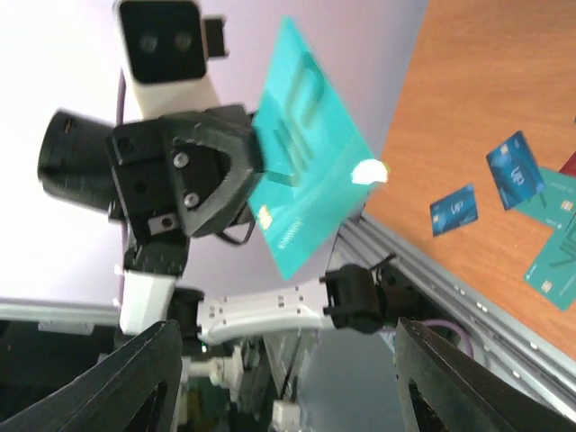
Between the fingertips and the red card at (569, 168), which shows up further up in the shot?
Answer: In the shot, the red card at (569, 168) appears further up.
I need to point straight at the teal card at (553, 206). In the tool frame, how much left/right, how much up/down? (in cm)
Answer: Go 28.0 cm to the right and 8.3 cm down.
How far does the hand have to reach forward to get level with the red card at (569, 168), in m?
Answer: 0.277 m forward.
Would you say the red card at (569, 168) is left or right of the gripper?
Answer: right
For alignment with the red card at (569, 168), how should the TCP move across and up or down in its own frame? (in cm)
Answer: In the gripper's own frame, pointing the fingers straight at the red card at (569, 168) calls for a shift of 28.9 cm to the right and 4.4 cm down.
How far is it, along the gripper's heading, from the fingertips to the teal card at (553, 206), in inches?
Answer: 10.5 in along the approach axis.
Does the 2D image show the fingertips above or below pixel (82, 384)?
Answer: The fingertips appear above pixel (82, 384) in the 2D image.
